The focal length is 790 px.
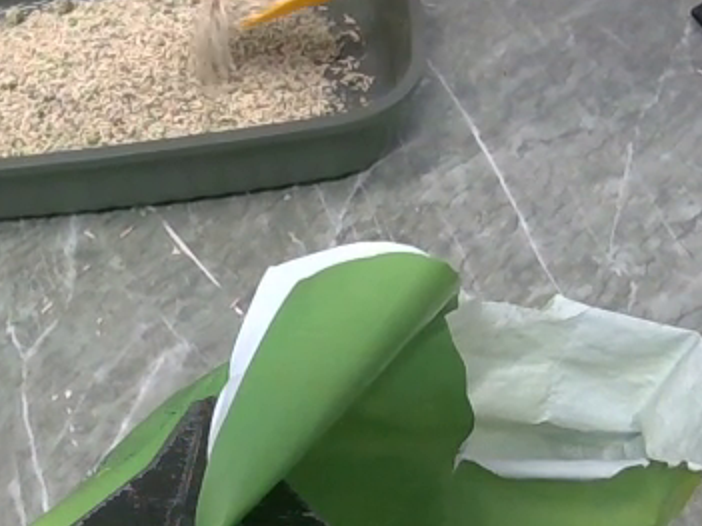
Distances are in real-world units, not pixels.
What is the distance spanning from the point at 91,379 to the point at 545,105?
32.9 cm

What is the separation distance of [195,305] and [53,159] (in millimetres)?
110

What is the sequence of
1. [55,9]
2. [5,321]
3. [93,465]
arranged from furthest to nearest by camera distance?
[55,9] > [5,321] > [93,465]

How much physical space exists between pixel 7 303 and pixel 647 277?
355 millimetres

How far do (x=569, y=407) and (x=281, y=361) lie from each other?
0.13 m

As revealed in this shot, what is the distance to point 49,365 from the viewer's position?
0.41m

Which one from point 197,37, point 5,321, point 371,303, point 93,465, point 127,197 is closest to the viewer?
point 371,303

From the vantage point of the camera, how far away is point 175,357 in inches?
16.07

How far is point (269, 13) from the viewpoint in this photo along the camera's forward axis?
0.47 meters

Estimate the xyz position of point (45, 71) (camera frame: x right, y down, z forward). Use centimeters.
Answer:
(-21.3, -13.4, 53.5)

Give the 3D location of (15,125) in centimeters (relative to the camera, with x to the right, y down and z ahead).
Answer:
(-22.4, -9.2, 50.7)

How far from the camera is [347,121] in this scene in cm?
42.7

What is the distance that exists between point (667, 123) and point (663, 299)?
136 mm

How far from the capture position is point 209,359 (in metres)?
0.41

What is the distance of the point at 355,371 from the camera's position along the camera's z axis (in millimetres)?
99

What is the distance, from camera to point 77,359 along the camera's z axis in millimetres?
408

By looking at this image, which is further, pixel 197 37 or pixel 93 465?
pixel 197 37

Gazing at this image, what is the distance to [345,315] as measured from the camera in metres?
0.10

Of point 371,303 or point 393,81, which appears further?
point 393,81

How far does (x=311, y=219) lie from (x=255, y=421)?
0.38 meters

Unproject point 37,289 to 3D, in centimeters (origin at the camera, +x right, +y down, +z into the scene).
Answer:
(-18.2, 1.5, 43.7)

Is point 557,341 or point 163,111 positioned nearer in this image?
point 557,341

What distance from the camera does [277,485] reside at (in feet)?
0.32
